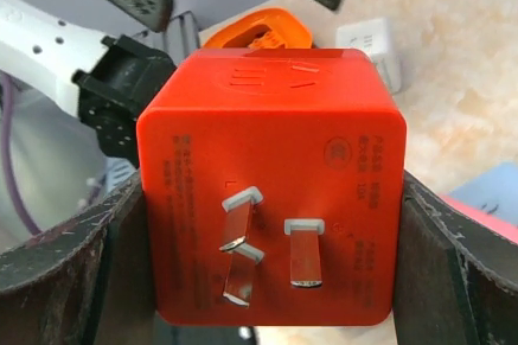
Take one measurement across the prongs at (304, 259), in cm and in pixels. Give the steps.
True size ≈ 1.5 cm
Endpoints: (304, 219), (304, 287)
Size in pixels = 287 - 219 = 68 px
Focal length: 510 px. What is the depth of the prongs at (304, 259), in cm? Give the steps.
Distance from the camera = focal length · true size / size in pixels = 510 · 1.5 / 68 = 11.2 cm
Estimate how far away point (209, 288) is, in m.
0.121
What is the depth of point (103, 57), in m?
0.433
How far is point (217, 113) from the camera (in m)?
0.110
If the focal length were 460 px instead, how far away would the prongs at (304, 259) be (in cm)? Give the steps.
Distance from the camera = focal length · true size / size in pixels = 460 · 1.5 / 68 = 10.1 cm
